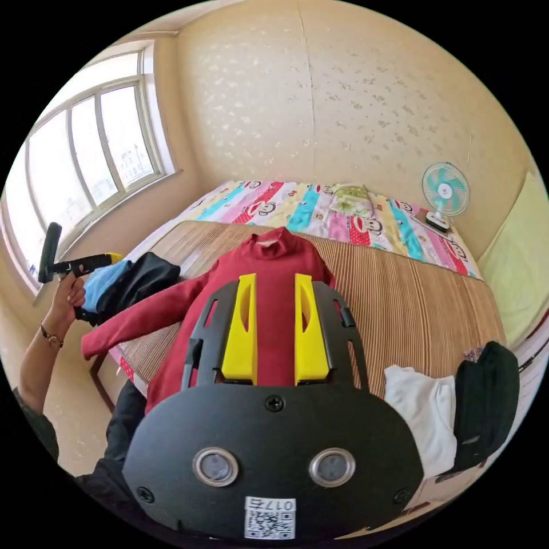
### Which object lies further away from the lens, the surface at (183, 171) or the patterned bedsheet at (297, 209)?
the surface at (183, 171)

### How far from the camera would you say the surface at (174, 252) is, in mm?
approx. 729 millimetres

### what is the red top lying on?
it's lying on the brown striped mat on the bed.

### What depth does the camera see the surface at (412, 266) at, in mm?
approx. 533 millimetres

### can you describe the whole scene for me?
a black gripper with yellow jaws is in front of a bed, where a red long-sleeved top is laid out on a brown striped mat. more dark, white and blue clothes lie around the edges, and a person's hand holds another black and yellow device on the left. there's a bright window on the left wall and a fan at the back right.

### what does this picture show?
a fisheye view from a gripper of clothes laid out on a bed in a room with patterned beige wallpaper.

